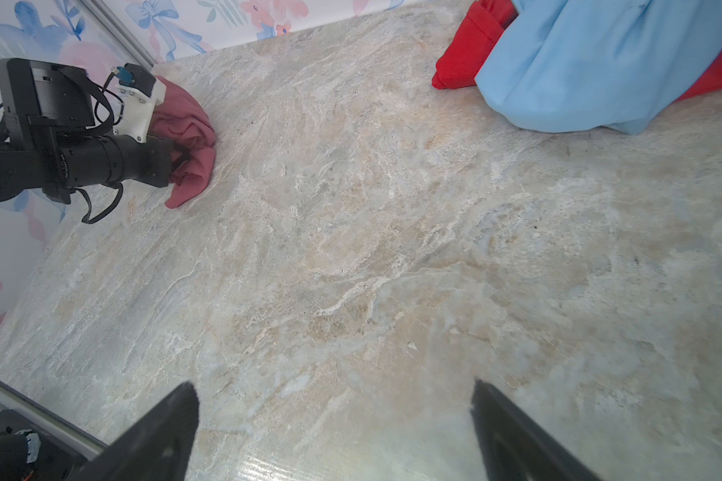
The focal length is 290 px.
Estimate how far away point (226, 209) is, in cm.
44.9
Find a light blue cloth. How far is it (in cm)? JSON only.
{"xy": [609, 43], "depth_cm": 25.3}
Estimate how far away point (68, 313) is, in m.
0.474
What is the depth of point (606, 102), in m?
0.264
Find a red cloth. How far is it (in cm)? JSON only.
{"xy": [491, 12], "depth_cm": 34.9}
